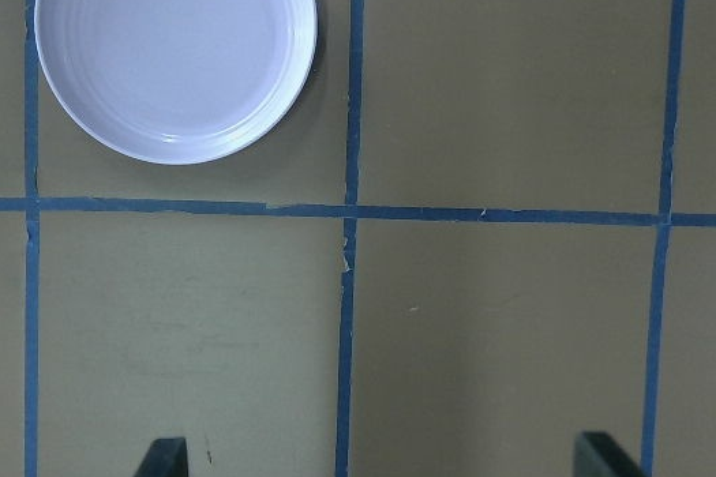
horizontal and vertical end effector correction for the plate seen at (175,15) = 12.9 cm to the left and 17.6 cm up
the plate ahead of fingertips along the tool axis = 33.3 cm
